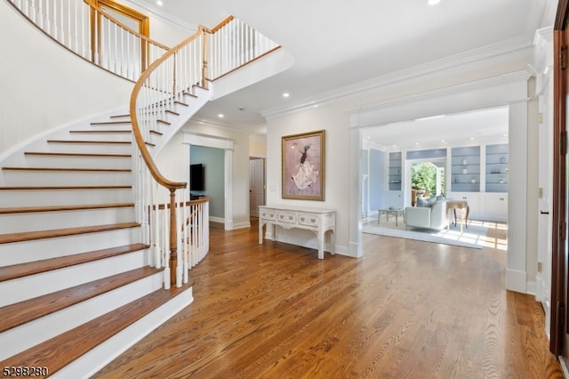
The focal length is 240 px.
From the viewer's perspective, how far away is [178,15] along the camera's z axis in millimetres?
4938

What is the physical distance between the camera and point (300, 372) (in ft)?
4.92

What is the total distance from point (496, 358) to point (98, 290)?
2.80 meters

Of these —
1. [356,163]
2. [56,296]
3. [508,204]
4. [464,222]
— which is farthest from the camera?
[464,222]

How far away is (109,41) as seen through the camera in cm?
407

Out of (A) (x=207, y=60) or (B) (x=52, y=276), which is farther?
(A) (x=207, y=60)

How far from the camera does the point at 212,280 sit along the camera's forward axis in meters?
2.90

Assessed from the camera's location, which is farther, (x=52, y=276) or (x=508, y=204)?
(x=508, y=204)

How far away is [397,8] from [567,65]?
4.23ft

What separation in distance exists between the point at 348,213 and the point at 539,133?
2374 mm

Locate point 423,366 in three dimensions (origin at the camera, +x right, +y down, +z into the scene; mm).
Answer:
(891, 1136, 1552)

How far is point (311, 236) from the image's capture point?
4.44 m

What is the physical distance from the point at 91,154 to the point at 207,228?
1.81 meters

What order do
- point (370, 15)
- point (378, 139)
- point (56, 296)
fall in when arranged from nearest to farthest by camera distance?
point (56, 296)
point (370, 15)
point (378, 139)

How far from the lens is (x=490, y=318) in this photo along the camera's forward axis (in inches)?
82.7

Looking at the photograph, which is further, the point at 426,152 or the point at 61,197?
the point at 426,152

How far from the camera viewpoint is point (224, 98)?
4.32 meters

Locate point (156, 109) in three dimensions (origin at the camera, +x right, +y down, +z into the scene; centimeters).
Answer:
(-189, -118, 360)

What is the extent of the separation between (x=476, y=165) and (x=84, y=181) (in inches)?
399

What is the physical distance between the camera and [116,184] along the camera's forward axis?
2.81 m

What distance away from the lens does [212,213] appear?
735 centimetres

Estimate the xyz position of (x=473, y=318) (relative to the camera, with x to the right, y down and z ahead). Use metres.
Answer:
(1.64, 1.12, 2.10)

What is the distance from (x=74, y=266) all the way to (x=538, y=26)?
4.47 metres
